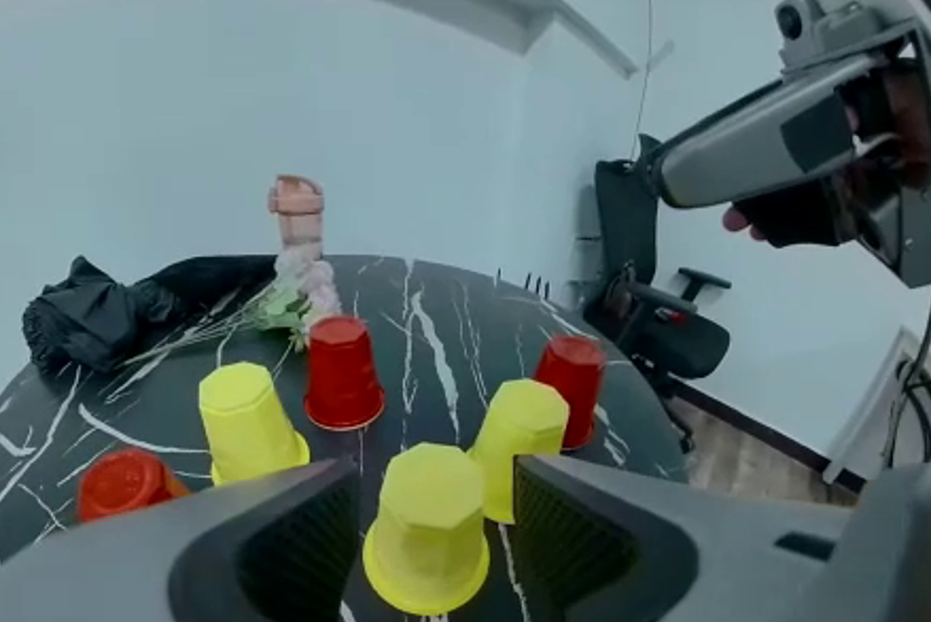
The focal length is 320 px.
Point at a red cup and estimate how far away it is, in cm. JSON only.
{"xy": [344, 398], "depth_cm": 25.0}
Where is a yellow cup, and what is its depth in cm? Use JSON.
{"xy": [423, 553], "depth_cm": 12.1}
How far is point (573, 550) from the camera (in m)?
0.058
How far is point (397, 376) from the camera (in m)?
0.327
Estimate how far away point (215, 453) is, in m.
0.173
